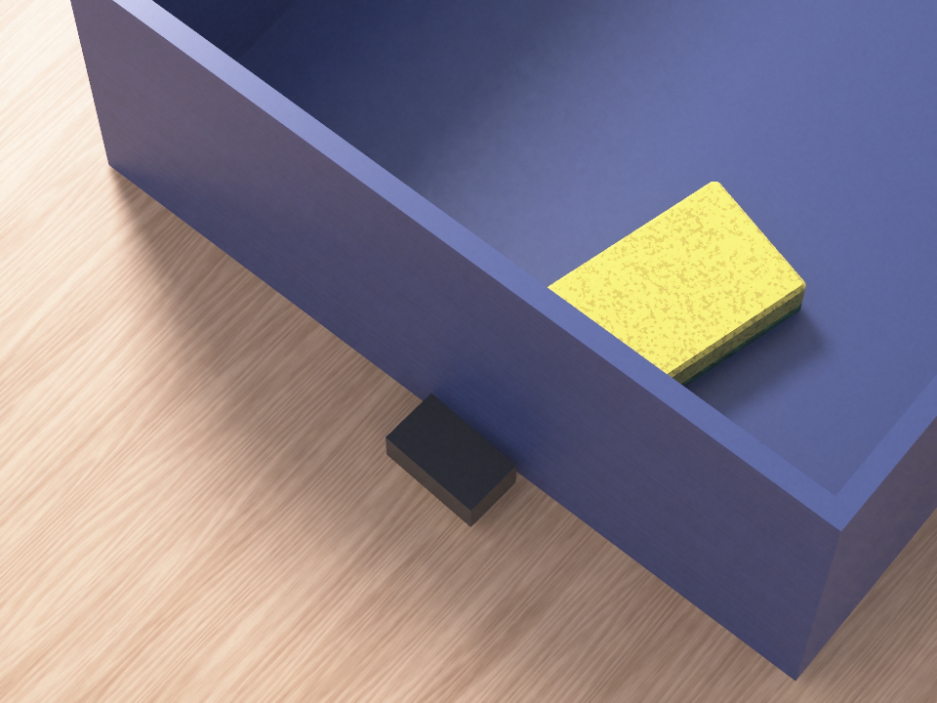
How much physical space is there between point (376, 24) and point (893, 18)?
248 millimetres

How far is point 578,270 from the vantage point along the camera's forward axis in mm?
1286

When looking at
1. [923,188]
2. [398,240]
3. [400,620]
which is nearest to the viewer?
[398,240]

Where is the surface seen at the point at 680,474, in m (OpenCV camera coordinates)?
(0.085, 0.049, 1.144)

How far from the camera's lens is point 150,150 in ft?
4.22

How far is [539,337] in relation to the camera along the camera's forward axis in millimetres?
1138

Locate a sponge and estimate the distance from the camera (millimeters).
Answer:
(688, 285), 1283 millimeters

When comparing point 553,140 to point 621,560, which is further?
point 553,140

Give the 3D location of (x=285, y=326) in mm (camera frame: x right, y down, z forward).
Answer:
(-83, -11, 1305)

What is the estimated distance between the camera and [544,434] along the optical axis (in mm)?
1215

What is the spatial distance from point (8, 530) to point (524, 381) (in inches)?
9.75

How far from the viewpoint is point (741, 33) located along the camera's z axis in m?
1.37

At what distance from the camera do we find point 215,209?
50.65 inches

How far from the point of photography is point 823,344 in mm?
1297

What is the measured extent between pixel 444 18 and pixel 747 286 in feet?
0.69

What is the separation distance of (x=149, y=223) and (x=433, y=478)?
19.2 centimetres

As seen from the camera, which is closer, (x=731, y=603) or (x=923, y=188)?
(x=731, y=603)

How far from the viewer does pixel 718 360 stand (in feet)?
4.22
